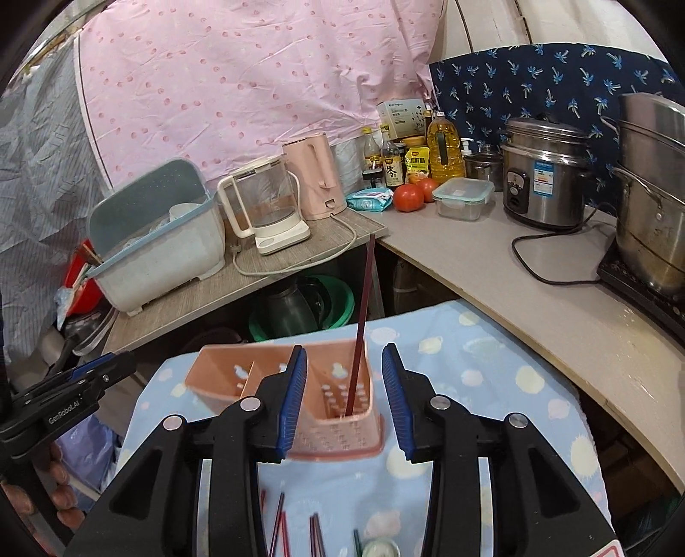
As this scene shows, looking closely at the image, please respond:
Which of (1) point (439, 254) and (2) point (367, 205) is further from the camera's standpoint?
(2) point (367, 205)

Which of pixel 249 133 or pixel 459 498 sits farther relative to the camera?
pixel 249 133

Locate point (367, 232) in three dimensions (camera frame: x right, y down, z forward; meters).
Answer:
(0.054, -0.133, 0.622)

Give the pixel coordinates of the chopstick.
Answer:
[365,300]

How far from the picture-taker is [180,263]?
21.93 inches

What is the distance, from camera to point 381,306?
804 mm

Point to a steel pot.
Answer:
(654, 192)

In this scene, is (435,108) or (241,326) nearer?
(241,326)

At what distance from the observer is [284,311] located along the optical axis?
759 mm

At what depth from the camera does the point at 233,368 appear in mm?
284

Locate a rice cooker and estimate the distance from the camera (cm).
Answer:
(541, 179), 43.5 cm

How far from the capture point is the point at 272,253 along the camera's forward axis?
2.106 feet

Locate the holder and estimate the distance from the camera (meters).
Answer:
(227, 373), 0.287 meters

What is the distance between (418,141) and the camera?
2.967ft

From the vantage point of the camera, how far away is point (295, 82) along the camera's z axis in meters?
0.68

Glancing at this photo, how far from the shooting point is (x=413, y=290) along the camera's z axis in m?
0.83

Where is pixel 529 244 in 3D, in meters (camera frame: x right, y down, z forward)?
(0.410, -0.098, 0.482)

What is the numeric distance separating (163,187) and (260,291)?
443 mm

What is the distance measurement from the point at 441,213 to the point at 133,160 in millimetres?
956

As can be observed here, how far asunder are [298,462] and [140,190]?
0.78 meters

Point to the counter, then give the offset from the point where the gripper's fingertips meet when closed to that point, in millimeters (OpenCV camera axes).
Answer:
(491, 265), offset (284, -82, 330)

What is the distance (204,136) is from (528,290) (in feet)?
3.06
